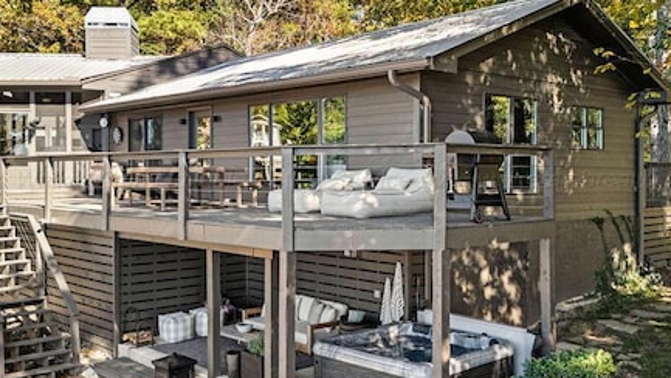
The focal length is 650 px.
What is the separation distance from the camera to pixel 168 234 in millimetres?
8207

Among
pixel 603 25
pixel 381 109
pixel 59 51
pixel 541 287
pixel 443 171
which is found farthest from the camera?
pixel 59 51

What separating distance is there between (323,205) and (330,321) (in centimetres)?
220

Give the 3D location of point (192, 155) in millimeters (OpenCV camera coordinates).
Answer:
(-1679, -393, 7618)

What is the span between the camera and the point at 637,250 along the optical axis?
42.8 feet

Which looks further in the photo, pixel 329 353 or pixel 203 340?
pixel 203 340

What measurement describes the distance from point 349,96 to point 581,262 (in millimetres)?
5581

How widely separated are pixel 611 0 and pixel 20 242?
48.4 ft

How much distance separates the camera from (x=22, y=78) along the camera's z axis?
14.5 m

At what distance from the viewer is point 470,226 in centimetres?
665

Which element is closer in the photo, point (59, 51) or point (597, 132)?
point (597, 132)

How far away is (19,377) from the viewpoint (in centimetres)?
892

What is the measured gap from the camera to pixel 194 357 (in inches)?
381

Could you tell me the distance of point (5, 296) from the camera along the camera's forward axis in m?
10.8

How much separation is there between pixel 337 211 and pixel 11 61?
1285 cm

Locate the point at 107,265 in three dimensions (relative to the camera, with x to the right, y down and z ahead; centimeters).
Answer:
(-373, 125, 1061)

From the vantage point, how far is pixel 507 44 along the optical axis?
10125mm

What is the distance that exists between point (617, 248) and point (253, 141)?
7286mm

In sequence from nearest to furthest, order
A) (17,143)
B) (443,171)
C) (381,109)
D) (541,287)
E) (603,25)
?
(443,171) < (541,287) < (381,109) < (603,25) < (17,143)

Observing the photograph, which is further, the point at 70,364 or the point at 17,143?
the point at 17,143

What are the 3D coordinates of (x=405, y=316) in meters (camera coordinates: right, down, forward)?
(0.92, 1.69, 8.62)

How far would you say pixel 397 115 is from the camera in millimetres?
8960

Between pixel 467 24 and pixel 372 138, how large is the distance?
8.26 feet
